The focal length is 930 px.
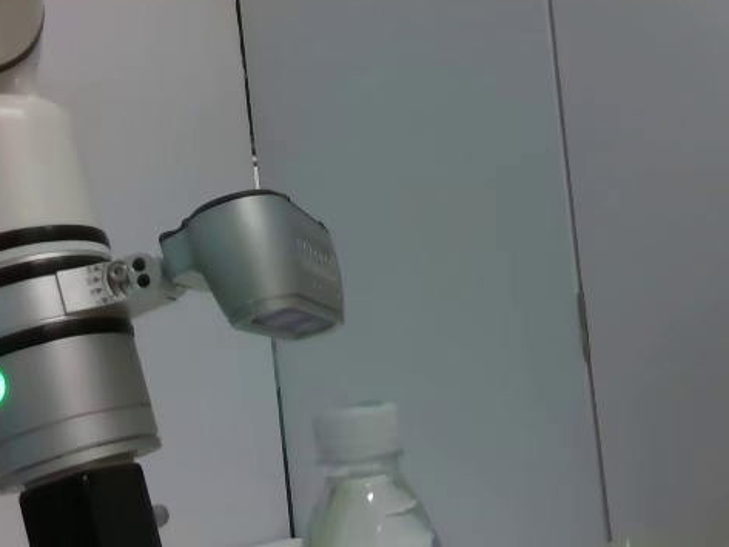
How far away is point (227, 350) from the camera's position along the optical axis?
0.901 m

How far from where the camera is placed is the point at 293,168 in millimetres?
878

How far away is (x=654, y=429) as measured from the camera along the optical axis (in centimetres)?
57.7

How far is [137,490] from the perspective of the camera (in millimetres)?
328

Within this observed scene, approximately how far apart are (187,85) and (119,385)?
61.6 cm

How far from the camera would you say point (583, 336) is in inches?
24.28

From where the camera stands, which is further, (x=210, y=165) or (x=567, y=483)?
(x=210, y=165)

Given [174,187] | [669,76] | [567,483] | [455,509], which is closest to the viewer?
[669,76]

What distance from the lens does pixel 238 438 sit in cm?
90.1

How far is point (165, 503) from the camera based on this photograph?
2.814 feet

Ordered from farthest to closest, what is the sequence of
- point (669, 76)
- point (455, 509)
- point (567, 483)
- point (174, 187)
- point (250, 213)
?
1. point (174, 187)
2. point (455, 509)
3. point (567, 483)
4. point (669, 76)
5. point (250, 213)

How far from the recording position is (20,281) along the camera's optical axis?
321 mm

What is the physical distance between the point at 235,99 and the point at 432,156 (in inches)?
11.10

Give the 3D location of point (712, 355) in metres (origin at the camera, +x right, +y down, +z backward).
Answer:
(0.204, 0.048, -0.541)

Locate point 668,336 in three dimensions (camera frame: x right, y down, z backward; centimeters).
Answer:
(18.6, 3.9, -56.4)

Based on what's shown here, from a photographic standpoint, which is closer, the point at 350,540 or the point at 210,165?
the point at 350,540

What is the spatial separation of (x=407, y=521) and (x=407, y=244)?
1.431 ft

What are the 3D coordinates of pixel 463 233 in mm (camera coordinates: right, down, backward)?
(74, -30, -700)

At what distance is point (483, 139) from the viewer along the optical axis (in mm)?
676

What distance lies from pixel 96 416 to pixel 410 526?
0.115 metres

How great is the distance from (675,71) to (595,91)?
5.9 cm

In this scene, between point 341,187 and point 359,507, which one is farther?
point 341,187

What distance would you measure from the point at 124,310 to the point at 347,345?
50.0 cm
